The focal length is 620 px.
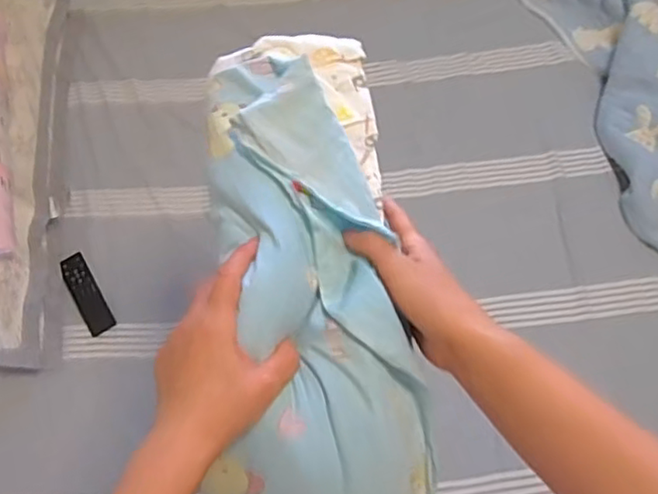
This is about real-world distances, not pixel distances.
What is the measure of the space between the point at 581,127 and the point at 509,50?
7.99 inches

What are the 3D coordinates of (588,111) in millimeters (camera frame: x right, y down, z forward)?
(432, -239, 1118)

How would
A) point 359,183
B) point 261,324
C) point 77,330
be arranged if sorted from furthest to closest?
point 77,330 → point 359,183 → point 261,324

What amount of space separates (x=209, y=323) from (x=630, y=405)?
3.120ft

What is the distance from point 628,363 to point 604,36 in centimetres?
56.3

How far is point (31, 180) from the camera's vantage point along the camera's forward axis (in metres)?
0.892

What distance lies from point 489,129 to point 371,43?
29.6 cm

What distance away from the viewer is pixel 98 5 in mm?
1153

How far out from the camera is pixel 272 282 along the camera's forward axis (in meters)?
0.429

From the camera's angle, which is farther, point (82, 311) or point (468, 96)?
point (468, 96)

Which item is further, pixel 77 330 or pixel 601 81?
pixel 601 81

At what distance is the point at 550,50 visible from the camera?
117.9 centimetres

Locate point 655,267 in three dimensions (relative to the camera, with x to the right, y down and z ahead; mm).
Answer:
(476, 20, 1032)

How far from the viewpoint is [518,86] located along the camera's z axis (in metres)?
1.133

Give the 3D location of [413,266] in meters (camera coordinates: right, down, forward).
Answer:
(0.054, 0.011, 0.443)

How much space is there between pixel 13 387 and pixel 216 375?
2.194 feet

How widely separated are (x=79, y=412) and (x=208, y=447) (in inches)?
26.31

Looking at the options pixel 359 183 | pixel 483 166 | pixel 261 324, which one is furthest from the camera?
pixel 483 166

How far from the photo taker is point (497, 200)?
3.565ft

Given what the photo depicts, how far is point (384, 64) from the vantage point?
1.164 m

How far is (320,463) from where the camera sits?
16.97 inches

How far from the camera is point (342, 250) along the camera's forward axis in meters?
0.462
